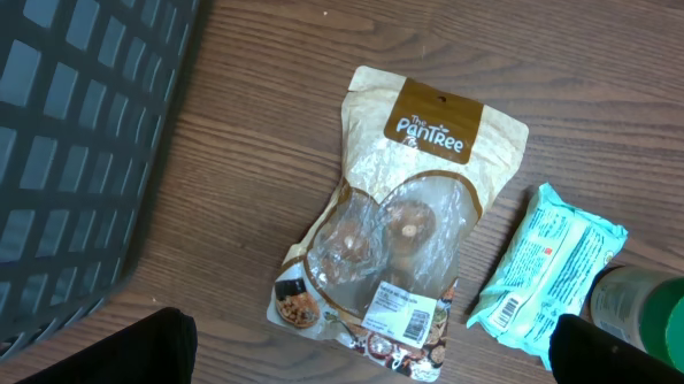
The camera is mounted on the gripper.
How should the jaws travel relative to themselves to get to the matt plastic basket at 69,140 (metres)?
0.153 metres to the left, 0.016 metres up, 0.111 metres forward.
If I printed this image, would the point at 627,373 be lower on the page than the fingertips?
Yes.
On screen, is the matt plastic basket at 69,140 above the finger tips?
Yes.
